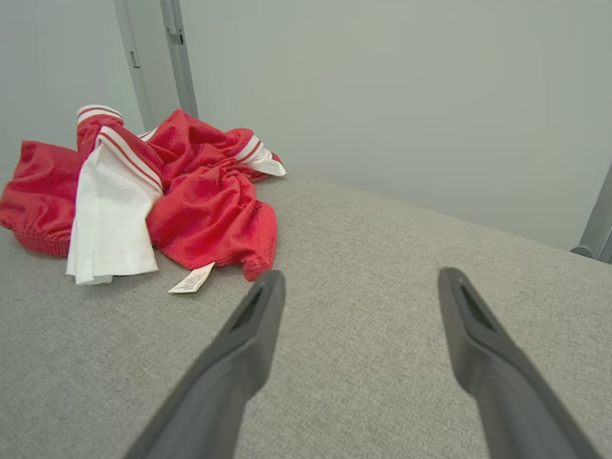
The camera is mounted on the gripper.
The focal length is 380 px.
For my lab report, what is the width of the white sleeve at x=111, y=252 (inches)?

2 in

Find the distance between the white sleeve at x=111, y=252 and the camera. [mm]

289 mm

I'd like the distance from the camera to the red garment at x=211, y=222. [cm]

33 cm

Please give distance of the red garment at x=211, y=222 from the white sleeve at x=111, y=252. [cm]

8 cm

